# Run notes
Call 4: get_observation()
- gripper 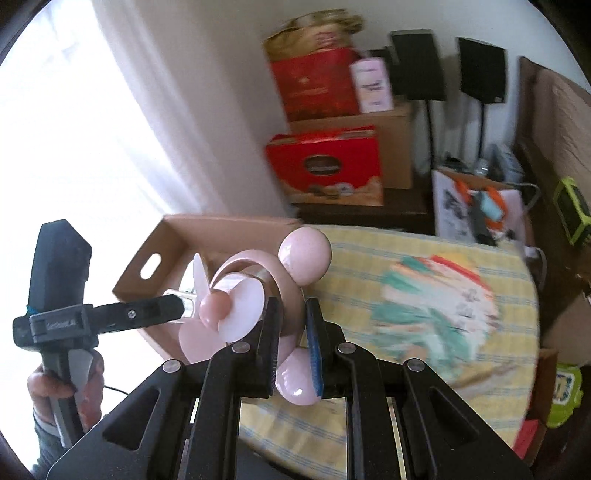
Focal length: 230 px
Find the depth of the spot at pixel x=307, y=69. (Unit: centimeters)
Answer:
49.6 cm
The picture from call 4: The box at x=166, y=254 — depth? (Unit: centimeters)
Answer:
51.6 cm
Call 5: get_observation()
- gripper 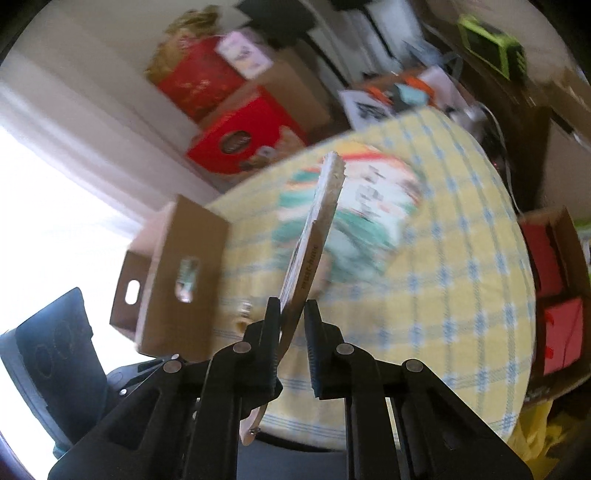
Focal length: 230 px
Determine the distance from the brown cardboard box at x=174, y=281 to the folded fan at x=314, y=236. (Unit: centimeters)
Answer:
25.1 cm
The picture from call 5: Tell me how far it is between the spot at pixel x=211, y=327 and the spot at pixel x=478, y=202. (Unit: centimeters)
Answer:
38.2 cm
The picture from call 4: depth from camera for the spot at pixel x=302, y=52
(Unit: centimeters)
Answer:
46.3 cm
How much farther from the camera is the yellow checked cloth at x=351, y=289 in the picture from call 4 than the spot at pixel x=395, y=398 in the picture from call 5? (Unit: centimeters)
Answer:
27.5 cm
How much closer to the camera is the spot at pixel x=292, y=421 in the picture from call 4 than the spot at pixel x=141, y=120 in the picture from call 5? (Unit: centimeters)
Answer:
25.8 cm
